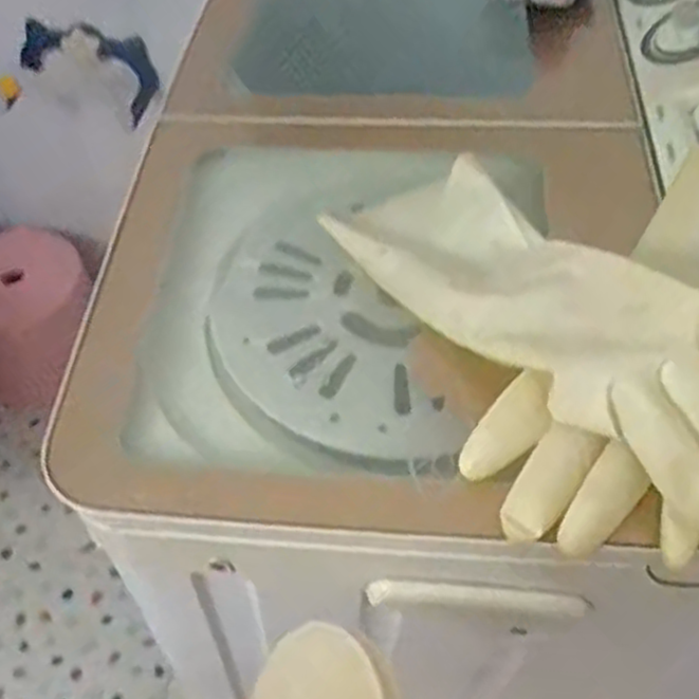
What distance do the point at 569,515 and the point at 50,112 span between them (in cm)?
126.7

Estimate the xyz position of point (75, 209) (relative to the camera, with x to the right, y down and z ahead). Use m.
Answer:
(-0.568, -0.290, 1.608)

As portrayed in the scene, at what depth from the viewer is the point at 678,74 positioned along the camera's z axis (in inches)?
24.87

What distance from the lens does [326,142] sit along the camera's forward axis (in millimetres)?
603

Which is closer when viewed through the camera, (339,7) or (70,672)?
(339,7)

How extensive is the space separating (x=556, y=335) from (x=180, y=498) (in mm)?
231

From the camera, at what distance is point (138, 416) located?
1.585 feet

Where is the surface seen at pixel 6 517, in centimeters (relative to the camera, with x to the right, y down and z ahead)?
(-60.1, 29.4, 139.8)

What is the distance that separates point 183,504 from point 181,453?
4.0cm

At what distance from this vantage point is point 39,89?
130.2 centimetres

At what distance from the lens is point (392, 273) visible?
0.499 m

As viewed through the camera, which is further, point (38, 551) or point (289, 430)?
point (38, 551)

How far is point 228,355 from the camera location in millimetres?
517

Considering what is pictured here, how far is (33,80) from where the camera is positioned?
1.272 metres

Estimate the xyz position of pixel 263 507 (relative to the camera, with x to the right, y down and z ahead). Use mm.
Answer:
(-47, 86, 437)

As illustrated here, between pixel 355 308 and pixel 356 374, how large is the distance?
56mm

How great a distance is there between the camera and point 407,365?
1.646ft

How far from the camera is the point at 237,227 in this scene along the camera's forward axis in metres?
0.595

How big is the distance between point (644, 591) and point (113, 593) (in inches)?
36.42

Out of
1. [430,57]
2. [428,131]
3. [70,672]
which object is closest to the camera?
[428,131]

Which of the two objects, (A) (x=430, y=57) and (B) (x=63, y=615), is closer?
(A) (x=430, y=57)

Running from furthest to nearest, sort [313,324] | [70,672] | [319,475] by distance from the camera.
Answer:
1. [70,672]
2. [313,324]
3. [319,475]

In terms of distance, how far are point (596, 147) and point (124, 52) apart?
879 millimetres
